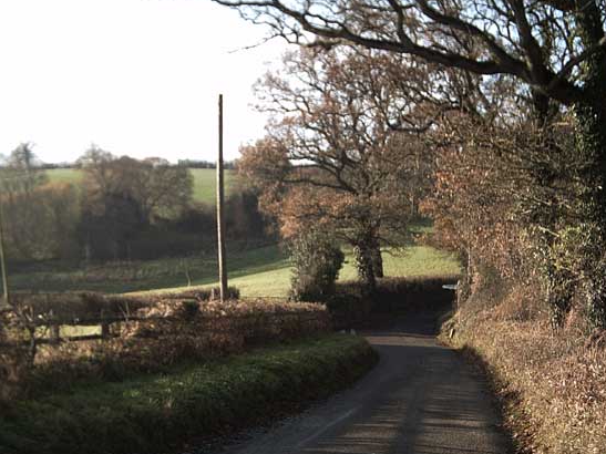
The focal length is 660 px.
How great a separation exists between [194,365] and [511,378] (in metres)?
7.13

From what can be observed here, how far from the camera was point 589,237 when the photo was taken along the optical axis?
13.3 metres

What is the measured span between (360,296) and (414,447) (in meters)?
34.8

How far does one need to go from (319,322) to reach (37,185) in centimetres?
1137

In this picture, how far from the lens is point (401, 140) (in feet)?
118

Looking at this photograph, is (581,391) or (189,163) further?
(189,163)

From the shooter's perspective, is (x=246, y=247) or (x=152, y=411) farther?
(x=246, y=247)

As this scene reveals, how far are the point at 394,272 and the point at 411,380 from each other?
3572cm

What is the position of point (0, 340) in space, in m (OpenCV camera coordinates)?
(-4.37, 1.64, 9.53)

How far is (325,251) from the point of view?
127 ft

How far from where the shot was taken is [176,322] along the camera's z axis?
14.8m

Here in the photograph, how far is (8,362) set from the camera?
370 inches

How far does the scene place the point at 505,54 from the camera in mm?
12745

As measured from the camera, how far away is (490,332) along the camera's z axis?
22.0 m

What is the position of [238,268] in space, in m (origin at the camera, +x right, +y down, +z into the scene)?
(-6.02, 3.89, 61.82)

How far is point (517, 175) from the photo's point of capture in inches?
633

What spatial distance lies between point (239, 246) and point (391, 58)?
45.4m

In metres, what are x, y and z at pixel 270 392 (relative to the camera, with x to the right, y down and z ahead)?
(-0.65, 3.33, 13.29)

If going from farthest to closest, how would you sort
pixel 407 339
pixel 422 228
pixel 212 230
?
pixel 212 230
pixel 422 228
pixel 407 339

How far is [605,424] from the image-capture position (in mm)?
6926

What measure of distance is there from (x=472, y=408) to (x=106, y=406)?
7.33 meters

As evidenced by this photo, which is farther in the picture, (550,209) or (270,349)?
(270,349)

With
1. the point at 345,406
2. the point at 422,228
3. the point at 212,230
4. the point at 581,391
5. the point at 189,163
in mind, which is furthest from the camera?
the point at 189,163
